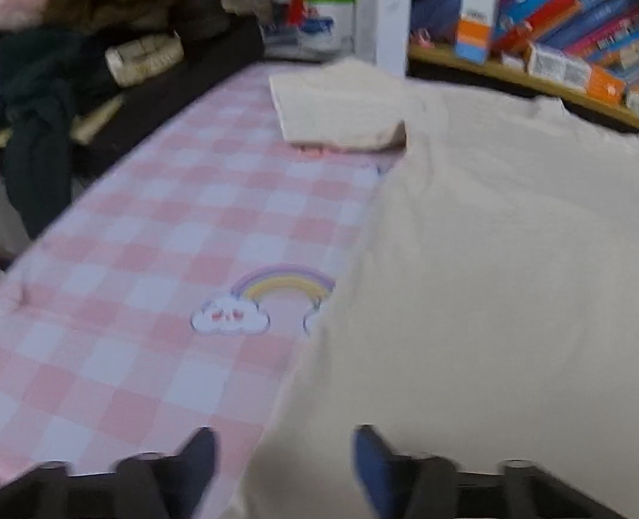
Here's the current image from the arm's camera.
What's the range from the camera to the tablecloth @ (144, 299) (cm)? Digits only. 24.2
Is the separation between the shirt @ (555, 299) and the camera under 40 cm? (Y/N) Y
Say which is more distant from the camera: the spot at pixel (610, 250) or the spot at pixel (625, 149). spot at pixel (625, 149)
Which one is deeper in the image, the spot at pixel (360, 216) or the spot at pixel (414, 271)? spot at pixel (360, 216)
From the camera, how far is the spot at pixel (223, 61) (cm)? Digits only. 51.1
